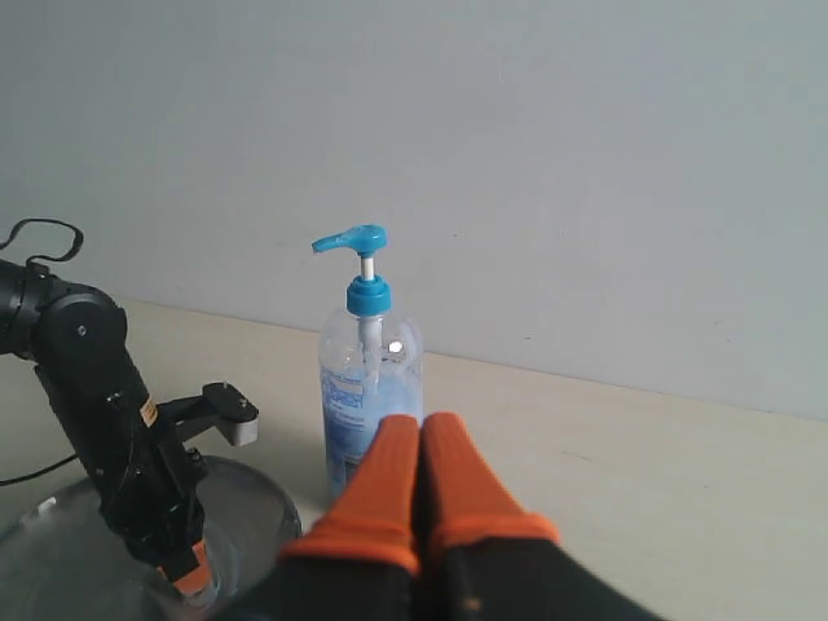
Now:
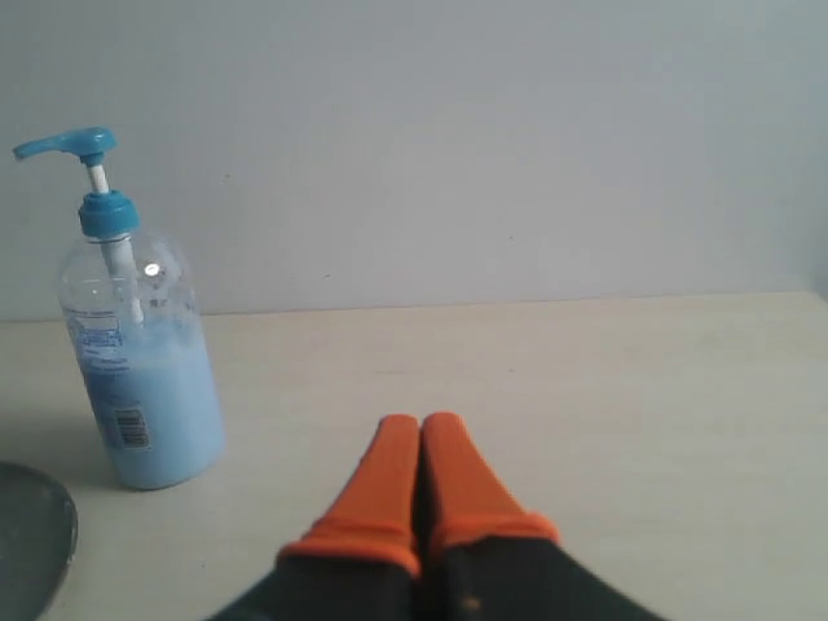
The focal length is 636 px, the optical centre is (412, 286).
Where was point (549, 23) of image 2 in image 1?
[815, 141]
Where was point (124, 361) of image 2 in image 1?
[362, 420]
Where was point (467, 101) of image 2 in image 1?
[706, 204]
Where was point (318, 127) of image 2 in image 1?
[548, 207]
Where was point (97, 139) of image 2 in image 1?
[374, 239]
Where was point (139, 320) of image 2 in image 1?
[376, 384]
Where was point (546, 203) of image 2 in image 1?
[774, 314]
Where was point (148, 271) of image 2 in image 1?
[391, 348]
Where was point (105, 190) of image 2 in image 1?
[371, 278]
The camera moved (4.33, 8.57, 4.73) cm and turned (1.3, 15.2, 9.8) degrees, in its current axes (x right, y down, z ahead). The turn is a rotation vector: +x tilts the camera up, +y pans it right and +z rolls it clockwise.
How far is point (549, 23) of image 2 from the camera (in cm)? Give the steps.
In image 1: (815, 141)
Lens distortion: small
Corrected for the turn = (815, 141) rotated by (-1.3, -15.2, -9.8) degrees = (583, 126)
Parallax in y = 126 − 23 = 103 px
Pixels from centre = 126 − 286 = -160 px
Depth = (focal length × move down − pixels from centre × move ahead) ÷ parallax = (636 × 8.57 − (-160) × 4.73) ÷ 103 = (5450.52 − (-756.8)) ÷ 103 = 6207.32 ÷ 103 = 60.3 cm
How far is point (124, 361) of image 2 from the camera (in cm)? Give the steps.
In image 1: (362, 420)
Lens distortion: small
Corrected for the turn = (362, 420) rotated by (-1.3, -15.2, -9.8) degrees = (212, 465)
Parallax in y = 465 − 361 = 104 px
Pixels from centre = 465 − 286 = 179 px
Depth = (focal length × move down − pixels from centre × move ahead) ÷ parallax = (636 × 8.57 − 179 × 4.73) ÷ 104 = (5450.52 − 846.67) ÷ 104 = 4603.85 ÷ 104 = 44.3 cm
